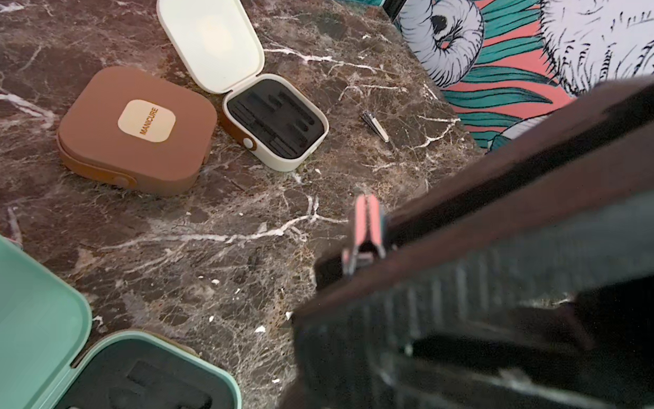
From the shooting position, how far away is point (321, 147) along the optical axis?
46.2 cm

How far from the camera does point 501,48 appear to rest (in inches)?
24.33

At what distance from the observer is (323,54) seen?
560mm

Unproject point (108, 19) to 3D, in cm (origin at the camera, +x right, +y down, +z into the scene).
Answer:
(-23.7, -19.3, 41.8)

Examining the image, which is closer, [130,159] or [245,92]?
[130,159]

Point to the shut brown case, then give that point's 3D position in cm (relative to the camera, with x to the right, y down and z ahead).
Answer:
(136, 130), at (-16.4, -6.3, 33.8)

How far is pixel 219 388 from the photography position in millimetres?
287

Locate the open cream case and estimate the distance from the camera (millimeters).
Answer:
(273, 130), 424 millimeters

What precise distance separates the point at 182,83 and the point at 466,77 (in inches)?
21.29

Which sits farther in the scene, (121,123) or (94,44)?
(94,44)

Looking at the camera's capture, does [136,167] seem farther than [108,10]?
No

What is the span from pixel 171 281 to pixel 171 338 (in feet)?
0.14

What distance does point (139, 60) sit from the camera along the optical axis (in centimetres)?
40.9

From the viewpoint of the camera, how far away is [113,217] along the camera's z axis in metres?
0.33

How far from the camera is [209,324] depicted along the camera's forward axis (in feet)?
1.04

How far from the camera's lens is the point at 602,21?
0.48 metres

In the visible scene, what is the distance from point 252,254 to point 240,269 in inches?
0.69

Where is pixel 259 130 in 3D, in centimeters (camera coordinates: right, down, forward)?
(-7.4, -8.0, 41.7)

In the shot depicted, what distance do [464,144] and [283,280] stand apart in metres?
0.43
